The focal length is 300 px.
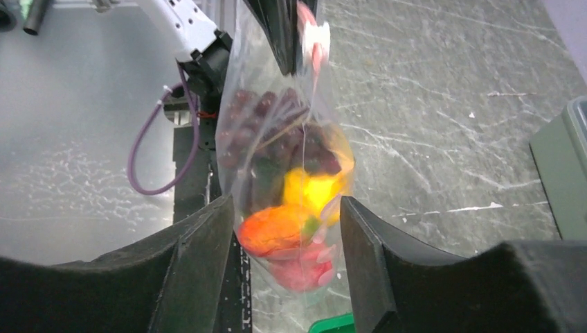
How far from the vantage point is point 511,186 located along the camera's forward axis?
1.729 ft

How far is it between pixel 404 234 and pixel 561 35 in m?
0.86

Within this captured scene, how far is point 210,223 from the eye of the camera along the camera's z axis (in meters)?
0.11

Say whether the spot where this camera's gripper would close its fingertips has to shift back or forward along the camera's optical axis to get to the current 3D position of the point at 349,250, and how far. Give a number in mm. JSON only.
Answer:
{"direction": "back", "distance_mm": 28}

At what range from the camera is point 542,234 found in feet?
1.63

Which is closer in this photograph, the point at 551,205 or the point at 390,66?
the point at 551,205

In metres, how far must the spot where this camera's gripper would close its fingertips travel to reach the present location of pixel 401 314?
0.09

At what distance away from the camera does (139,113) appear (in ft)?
1.80

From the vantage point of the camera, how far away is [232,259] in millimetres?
461

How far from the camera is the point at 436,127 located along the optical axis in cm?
56.5

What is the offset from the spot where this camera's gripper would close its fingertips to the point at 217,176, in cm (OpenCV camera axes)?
(-13.2, 0.1, 35.7)

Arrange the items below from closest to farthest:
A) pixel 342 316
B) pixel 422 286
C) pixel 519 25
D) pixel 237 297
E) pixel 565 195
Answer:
pixel 422 286
pixel 342 316
pixel 237 297
pixel 565 195
pixel 519 25

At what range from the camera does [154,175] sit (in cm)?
50.3

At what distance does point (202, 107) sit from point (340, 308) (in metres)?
0.40

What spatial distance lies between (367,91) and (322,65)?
0.50 m

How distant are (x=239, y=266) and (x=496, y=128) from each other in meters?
0.53

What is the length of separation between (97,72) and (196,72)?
288mm

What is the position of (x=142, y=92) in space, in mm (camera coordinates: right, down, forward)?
(-296, -137, 564)

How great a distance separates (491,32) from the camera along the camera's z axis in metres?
0.66

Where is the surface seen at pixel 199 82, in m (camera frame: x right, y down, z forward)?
(-0.147, -0.122, 0.441)

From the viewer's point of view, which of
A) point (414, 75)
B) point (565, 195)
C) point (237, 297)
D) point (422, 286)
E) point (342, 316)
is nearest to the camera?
point (422, 286)

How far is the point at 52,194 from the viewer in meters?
0.49

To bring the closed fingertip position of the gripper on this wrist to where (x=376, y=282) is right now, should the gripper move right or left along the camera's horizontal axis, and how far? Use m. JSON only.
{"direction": "right", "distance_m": 0.027}

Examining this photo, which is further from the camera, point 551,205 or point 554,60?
point 554,60

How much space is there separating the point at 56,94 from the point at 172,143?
0.834 feet

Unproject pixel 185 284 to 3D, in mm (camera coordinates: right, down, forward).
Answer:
(-33, 34, 86)

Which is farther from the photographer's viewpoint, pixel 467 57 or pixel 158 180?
pixel 467 57
